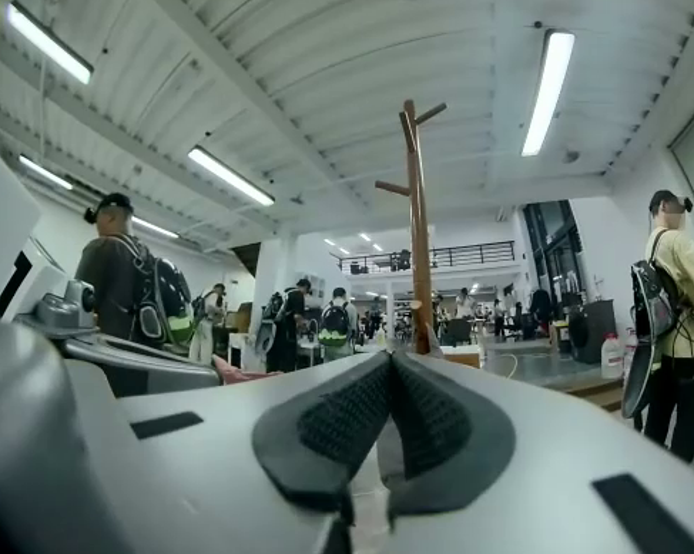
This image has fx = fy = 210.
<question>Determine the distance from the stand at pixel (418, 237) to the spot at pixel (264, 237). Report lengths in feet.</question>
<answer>15.7</answer>
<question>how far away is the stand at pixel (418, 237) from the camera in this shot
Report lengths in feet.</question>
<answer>1.3</answer>
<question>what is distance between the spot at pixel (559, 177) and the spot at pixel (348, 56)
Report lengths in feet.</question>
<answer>11.1</answer>
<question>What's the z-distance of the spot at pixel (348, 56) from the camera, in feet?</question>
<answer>4.0</answer>
